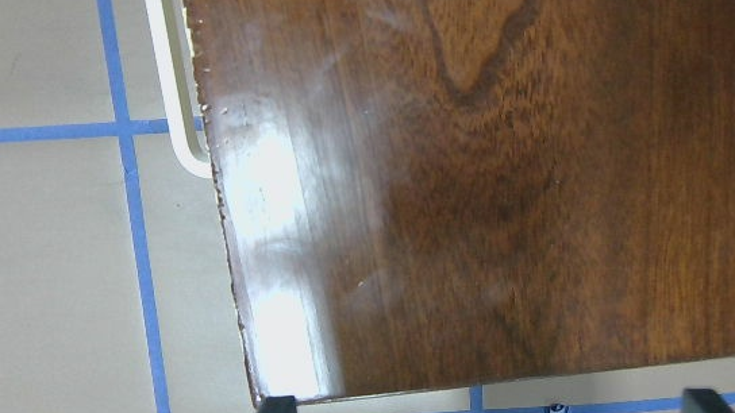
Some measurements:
Q1. Tell me the gap between the fingertips and the pale handle at pixel (162, 30). Give it in cm.
A1. 23.1 centimetres in a straight line.

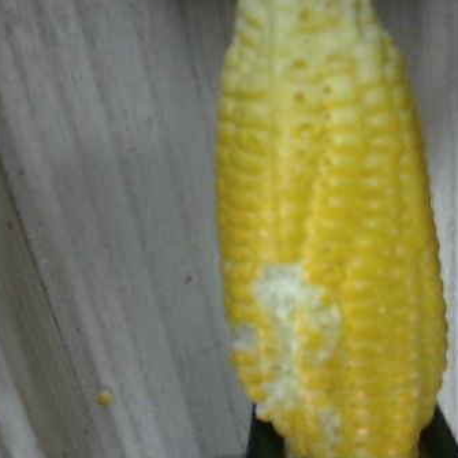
Q2. Tell me the gap between the fingertips and the corn. Give it in cm.
A2. 6.7 centimetres in a straight line.

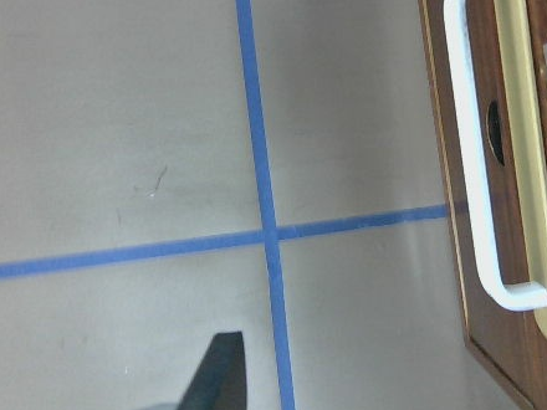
Q3. Tell me the gap between the fingertips and the white bow handle at pixel (469, 152). Give it in cm.
A3. 13.8 centimetres in a straight line.

